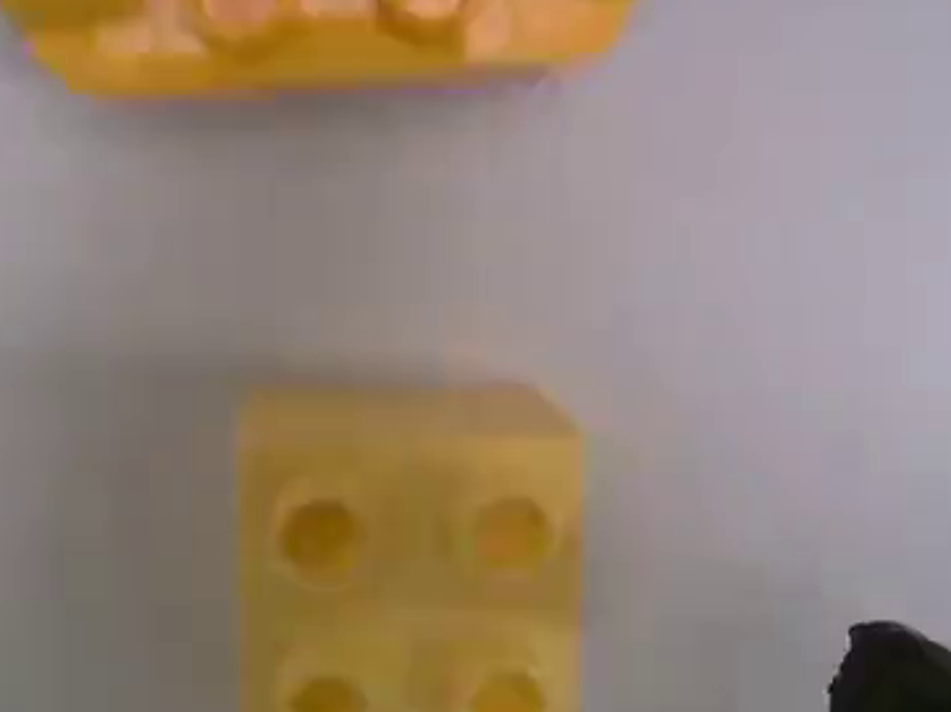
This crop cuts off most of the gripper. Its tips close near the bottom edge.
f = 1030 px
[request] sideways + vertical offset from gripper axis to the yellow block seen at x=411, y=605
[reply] Right by 0.2 inches, then up by 0.3 inches
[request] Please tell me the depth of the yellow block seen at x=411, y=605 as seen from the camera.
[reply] 3.6 inches
